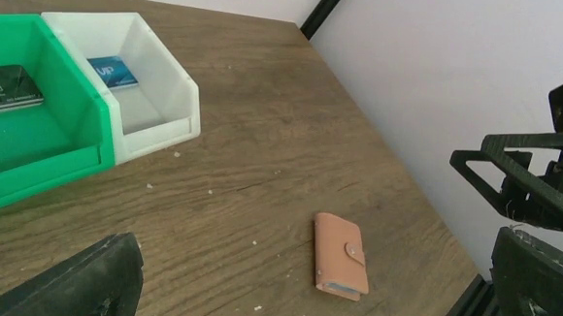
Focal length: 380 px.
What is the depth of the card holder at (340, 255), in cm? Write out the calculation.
Physical size ~ 11.0 cm
Opposite edges: (340, 217), (341, 296)
Size in the image = sqrt((341 - 340)**2 + (296 - 217)**2) = 79 px
Depth = focal length * physical size / size in the image = 380 * 11.0 / 79 = 52.9 cm
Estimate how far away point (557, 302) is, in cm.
7.1
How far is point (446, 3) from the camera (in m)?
0.793
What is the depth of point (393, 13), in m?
0.872
